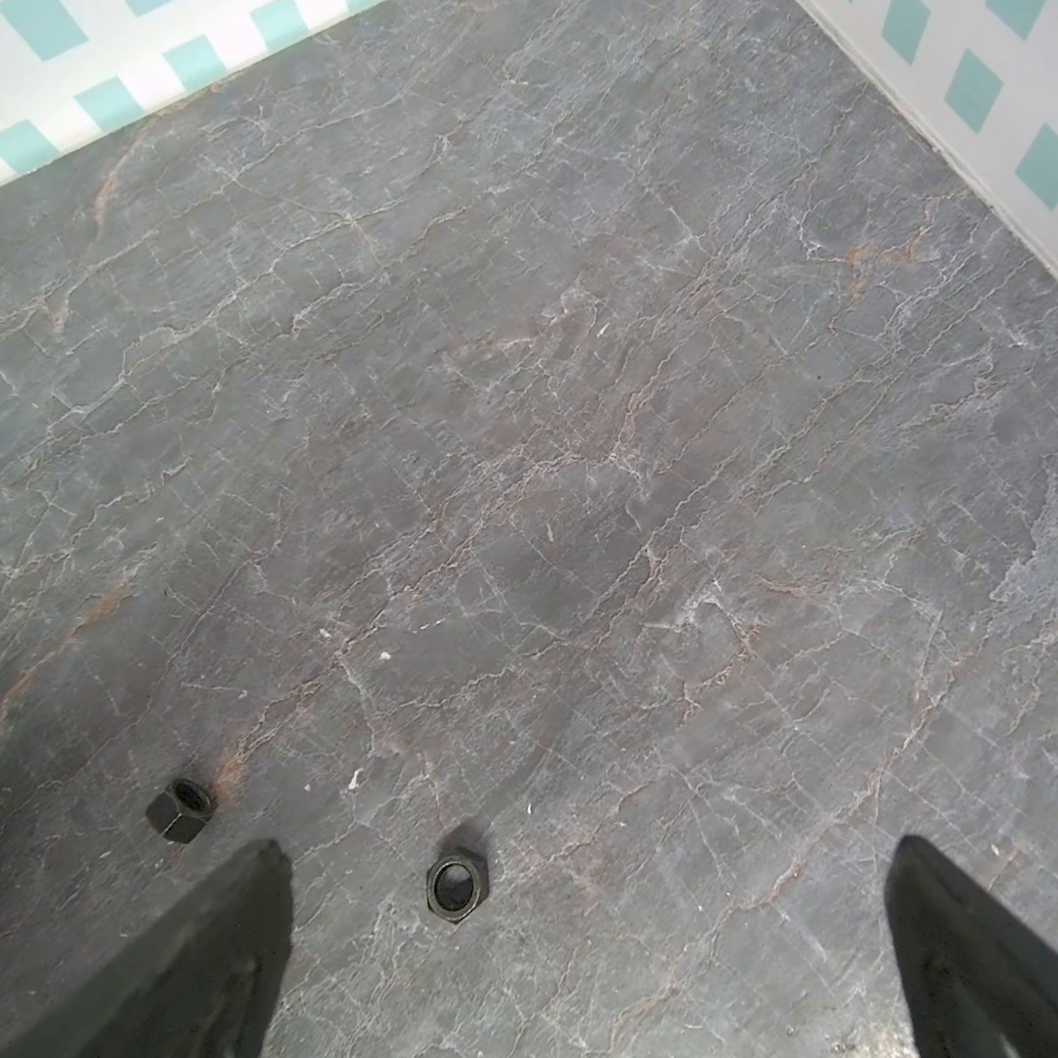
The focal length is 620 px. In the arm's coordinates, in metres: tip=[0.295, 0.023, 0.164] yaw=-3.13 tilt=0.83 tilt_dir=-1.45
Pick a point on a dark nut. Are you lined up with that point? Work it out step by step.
Dark nut: at (459, 870)
Where the gripper would land if lowered straight down: (629, 819)
Gap right in the image ≈ -0.064 m
Gap up in the image ≈ -0.016 m
Image right, in the arm's axes = (cos(yaw), sin(yaw)) = (cos(-3.13), sin(-3.13)) = (-1.000, -0.012)
Image up, in the arm's axes = (-sin(yaw), cos(yaw)) = (0.012, -1.000)
Move = gap right × image right + gap up × image up = -0.064 × (-1.000, -0.012) + (-0.016) × (0.012, -1.000) = (0.064, 0.017) m
Target = tip + move = (0.295, 0.023) + (0.064, 0.017) = (0.359, 0.040) m
Distance to move = √(0.064² + 0.017²) = 0.066 m
Lined up (within 0.02 m)? 0.066 ≥ 0.02, so no
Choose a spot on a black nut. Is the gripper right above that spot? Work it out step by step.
Black nut: at (176, 813)
Where the gripper would land if lowered straight down: (629, 819)
Gap right in the image ≈ -0.170 m
Gap up in the image ≈ 0.003 m
Image right, in the arm's axes = (cos(yaw), sin(yaw)) = (cos(-3.13), sin(-3.13)) = (-1.000, -0.012)
Image up, in the arm's axes = (-sin(yaw), cos(yaw)) = (0.012, -1.000)
Move = gap right × image right + gap up × image up = -0.170 × (-1.000, -0.012) + 0.003 × (0.012, -1.000) = (0.170, -0.001) m
Target = tip + move = (0.295, 0.023) + (0.170, -0.001) = (0.465, 0.022) m
Distance to move = √(0.170² + (-0.001)²) = 0.170 m
Lined up (within 0.02 m)? 0.170 ≥ 0.02, so no
